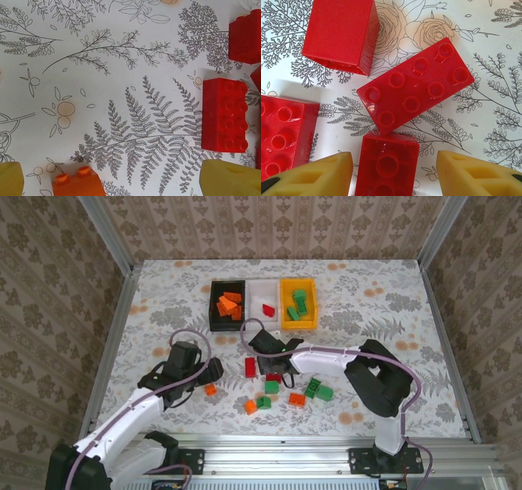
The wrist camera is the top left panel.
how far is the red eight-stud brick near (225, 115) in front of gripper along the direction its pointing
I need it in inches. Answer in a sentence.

The axial distance from the jaws to the red eight-stud brick near (225, 115) is 3.6 in.

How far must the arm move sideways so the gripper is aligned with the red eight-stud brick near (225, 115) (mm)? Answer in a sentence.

I need to move sideways to line up with the red eight-stud brick near (225, 115), and the move is 99 mm to the right.

